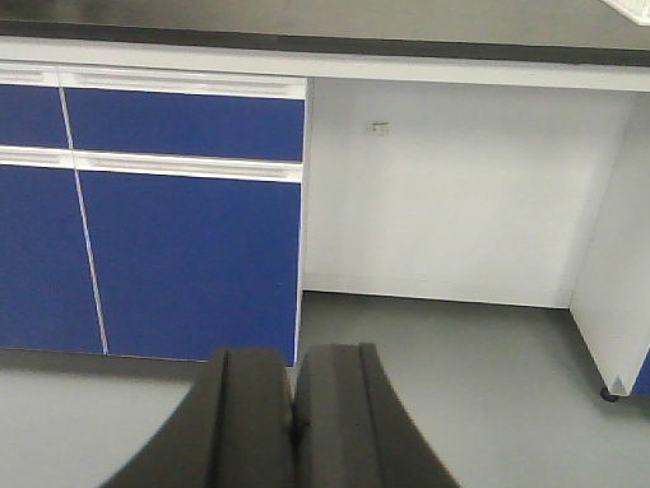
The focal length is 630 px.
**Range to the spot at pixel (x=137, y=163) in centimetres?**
about 106 cm

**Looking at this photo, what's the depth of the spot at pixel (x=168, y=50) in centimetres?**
about 94 cm

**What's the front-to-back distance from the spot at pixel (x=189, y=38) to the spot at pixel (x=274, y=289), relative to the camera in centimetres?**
about 25 cm

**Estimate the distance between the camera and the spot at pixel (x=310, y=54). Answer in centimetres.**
about 93 cm

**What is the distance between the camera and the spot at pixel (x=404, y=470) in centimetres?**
about 8 cm

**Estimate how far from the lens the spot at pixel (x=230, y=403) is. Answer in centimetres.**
about 10 cm

